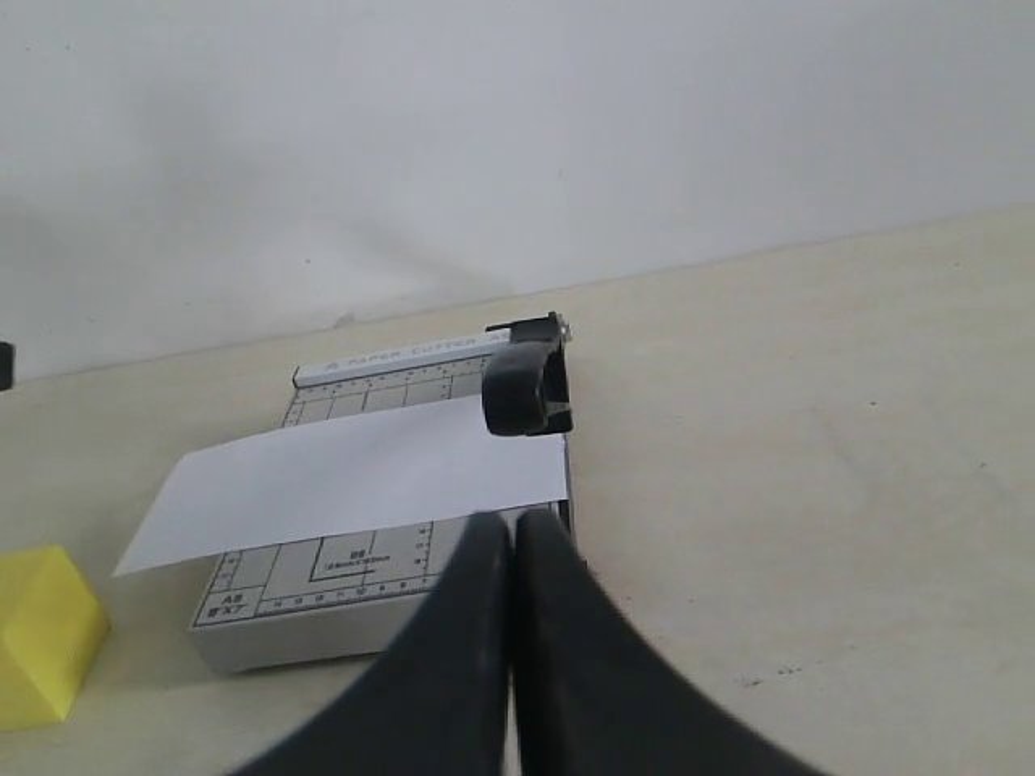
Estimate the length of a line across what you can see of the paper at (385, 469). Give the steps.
Physical size ≈ 24.9 cm
Endpoints: (150, 509), (563, 439)
Apparent size = √((563 − 150)² + (509 − 439)²) = 419 px
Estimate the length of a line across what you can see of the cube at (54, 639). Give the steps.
Physical size ≈ 8.4 cm
Endpoints: (54, 547), (54, 721)
Apparent size = 721 − 547 = 174 px
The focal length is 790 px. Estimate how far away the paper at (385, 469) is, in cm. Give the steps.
Depth = focal length × physical size / apparent size = 790 × 24.9 / 419 = 46.9 cm
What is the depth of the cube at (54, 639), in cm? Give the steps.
Depth = focal length × physical size / apparent size = 790 × 8.4 / 174 = 38.1 cm
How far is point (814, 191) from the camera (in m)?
0.635
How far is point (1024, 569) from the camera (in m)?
0.350
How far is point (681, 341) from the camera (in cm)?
57.3
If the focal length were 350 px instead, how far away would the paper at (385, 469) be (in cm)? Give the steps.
Depth = focal length × physical size / apparent size = 350 × 24.9 / 419 = 20.8 cm
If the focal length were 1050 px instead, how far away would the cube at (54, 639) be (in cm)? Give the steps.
Depth = focal length × physical size / apparent size = 1050 × 8.4 / 174 = 50.7 cm
